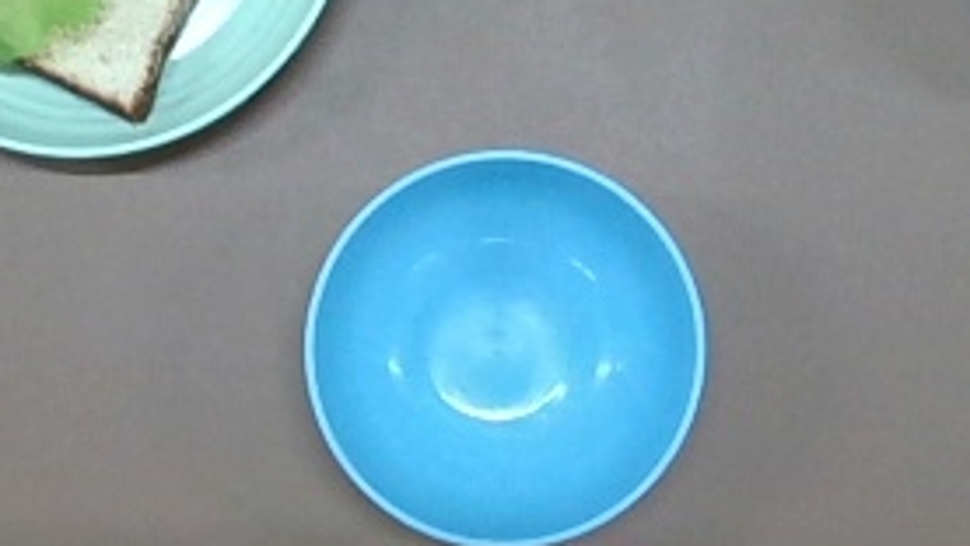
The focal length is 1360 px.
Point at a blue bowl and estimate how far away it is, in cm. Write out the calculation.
Location: (509, 327)
Edges: (306, 350), (702, 350)
Size in the image = 702 - 306 = 396 px
Real size: about 13.6 cm
Depth = focal length * real size / size in the image = 1360 * 13.6 / 396 = 46.7 cm
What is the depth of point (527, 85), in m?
0.502
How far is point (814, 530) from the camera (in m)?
0.516
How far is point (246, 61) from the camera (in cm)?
49.1
